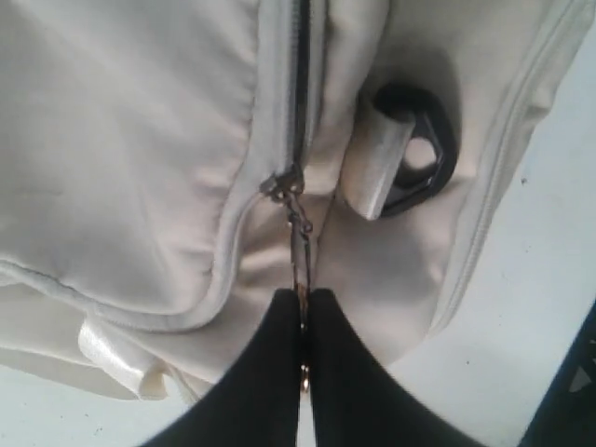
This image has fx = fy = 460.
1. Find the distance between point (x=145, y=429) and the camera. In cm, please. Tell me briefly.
The depth of point (x=145, y=429) is 35.5cm.
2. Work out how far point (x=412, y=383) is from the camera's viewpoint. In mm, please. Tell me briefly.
The estimated depth of point (x=412, y=383) from the camera is 330mm.
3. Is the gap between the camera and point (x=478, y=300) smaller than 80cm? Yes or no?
Yes.
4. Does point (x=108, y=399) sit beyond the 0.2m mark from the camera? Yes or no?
Yes.
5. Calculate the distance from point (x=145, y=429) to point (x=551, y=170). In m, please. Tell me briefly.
The distance from point (x=145, y=429) to point (x=551, y=170) is 0.342m.
